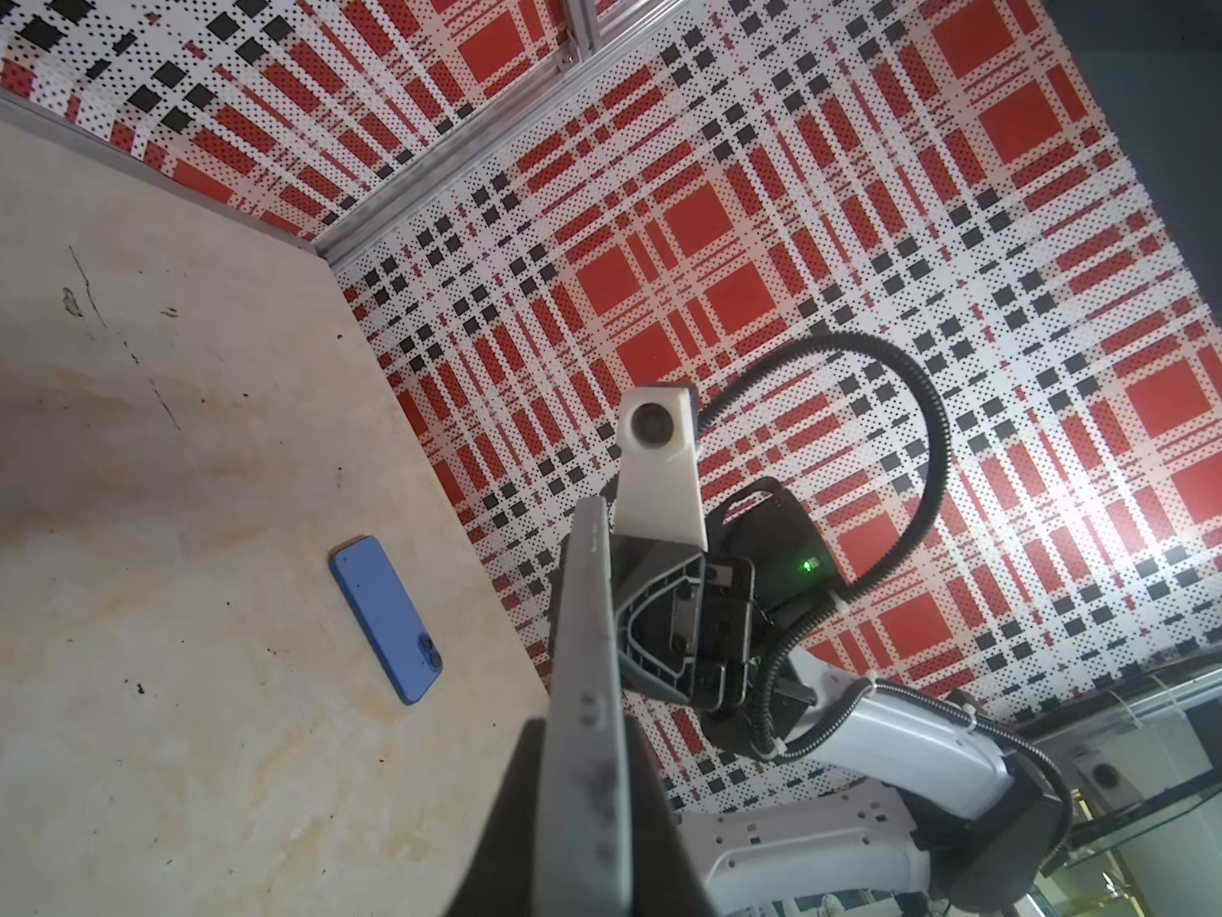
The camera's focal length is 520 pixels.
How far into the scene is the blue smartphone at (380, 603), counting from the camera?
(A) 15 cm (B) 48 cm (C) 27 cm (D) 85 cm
B

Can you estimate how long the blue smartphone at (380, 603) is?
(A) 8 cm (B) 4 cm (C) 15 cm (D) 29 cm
C

